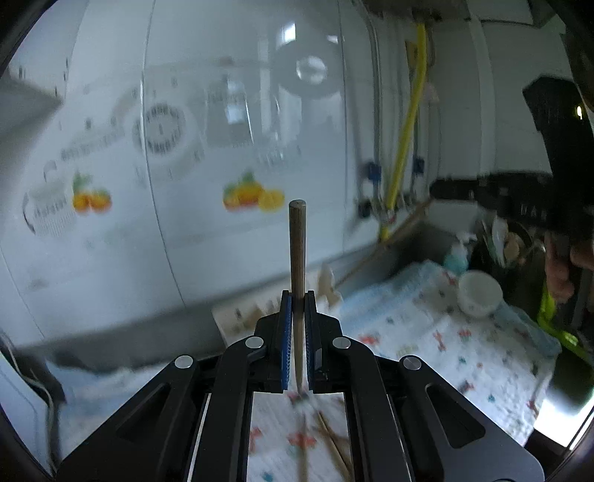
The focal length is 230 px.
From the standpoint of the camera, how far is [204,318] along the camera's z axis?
333 mm

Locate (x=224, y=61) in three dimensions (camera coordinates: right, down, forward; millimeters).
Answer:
(-103, -246, 231)

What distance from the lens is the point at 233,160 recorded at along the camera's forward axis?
0.298m

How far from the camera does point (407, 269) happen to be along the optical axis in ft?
1.839

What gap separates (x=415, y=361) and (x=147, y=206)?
1.048ft

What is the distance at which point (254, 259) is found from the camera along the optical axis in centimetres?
37.3

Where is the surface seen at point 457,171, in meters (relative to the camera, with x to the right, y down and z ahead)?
(0.417, -0.180, 0.480)

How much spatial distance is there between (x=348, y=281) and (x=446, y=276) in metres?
0.251

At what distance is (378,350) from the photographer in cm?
36.9

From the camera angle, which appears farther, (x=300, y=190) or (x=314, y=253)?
(x=314, y=253)

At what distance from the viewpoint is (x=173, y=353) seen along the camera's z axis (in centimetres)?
31.8

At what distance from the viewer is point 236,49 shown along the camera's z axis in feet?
0.755

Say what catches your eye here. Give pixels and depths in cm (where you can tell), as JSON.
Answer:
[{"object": "wooden chopstick", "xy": [298, 251]}, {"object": "holder", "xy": [241, 316], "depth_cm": 30.8}, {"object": "white bowl", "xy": [479, 293], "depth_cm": 42.4}, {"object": "patterned cloth", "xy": [427, 333], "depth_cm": 38.3}]

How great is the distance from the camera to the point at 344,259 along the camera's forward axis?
0.465 m

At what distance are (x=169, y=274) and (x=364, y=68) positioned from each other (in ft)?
1.667

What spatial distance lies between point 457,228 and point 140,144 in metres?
0.713

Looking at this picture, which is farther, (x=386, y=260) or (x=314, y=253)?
(x=386, y=260)

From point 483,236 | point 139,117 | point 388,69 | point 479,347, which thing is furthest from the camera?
point 483,236
